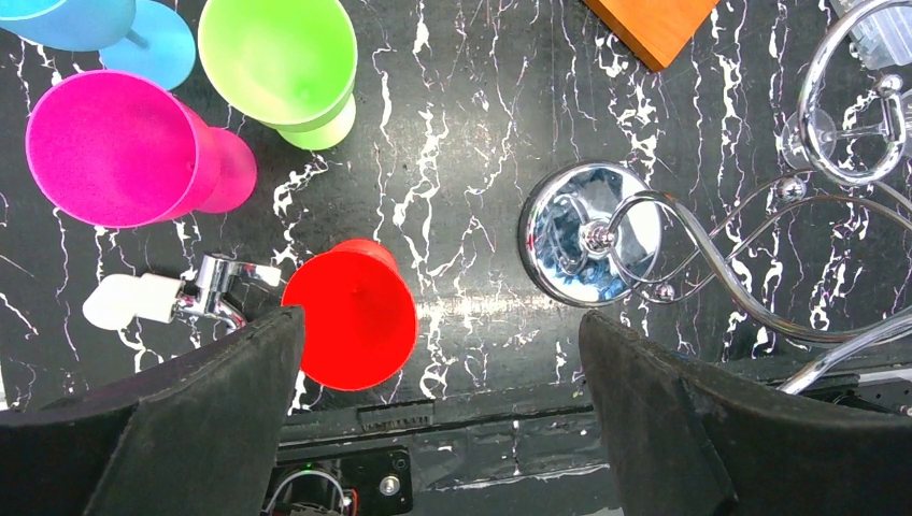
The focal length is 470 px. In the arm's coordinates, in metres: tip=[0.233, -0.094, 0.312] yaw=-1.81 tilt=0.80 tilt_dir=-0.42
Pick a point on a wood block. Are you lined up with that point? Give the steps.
Wood block: pixel (654, 24)
Going straight down, the gripper lands at: (388, 252)
Offset right in the image ~ 0.250 m
Offset up in the image ~ 0.216 m
Image right, in the arm's axes = (cos(yaw), sin(yaw)) = (cos(-1.81), sin(-1.81)) = (-0.237, -0.972)
Image up, in the arm's axes = (-sin(yaw), cos(yaw)) = (0.972, -0.237)
Move = offset right * image right + offset up * image up = 0.250 * (-0.237, -0.972) + 0.216 * (0.972, -0.237) = (0.151, -0.294) m
Target = tip + move = (0.233, -0.094) + (0.151, -0.294) = (0.384, -0.388) m
Distance to move = sqrt(0.151**2 + (-0.294)**2) = 0.331 m
Lined up (within 0.02 m)? 0.331 >= 0.02, so no
